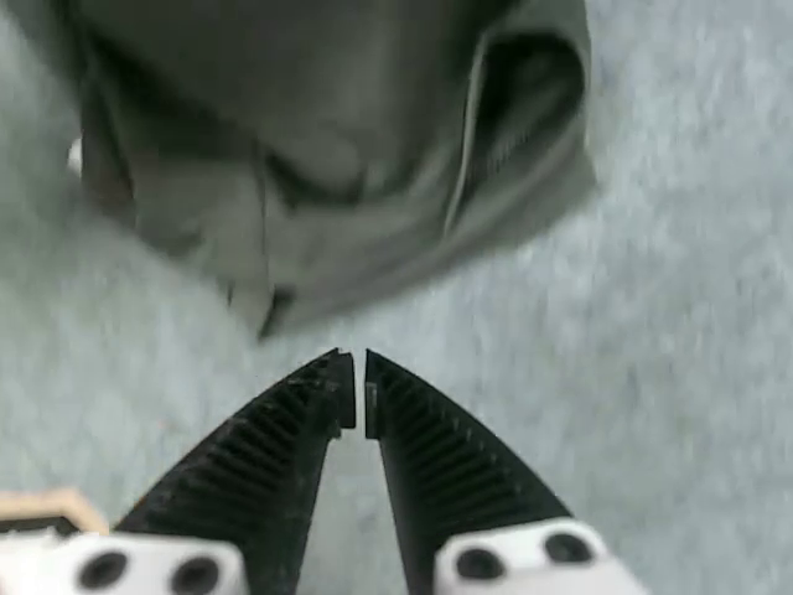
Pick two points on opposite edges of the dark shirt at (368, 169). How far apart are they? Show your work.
True size ~ 18.6 cm
Edge pixels: (72, 169), (591, 169)
Apparent size = 591 - 72 = 519 px
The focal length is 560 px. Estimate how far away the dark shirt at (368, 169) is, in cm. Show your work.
Depth = focal length * true size / apparent size = 560 * 18.6 / 519 = 20.1 cm
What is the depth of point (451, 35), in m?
0.19
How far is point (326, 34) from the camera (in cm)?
18.6
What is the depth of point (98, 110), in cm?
19.1
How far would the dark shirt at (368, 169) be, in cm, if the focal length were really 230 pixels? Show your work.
Depth = focal length * true size / apparent size = 230 * 18.6 / 519 = 8.2 cm
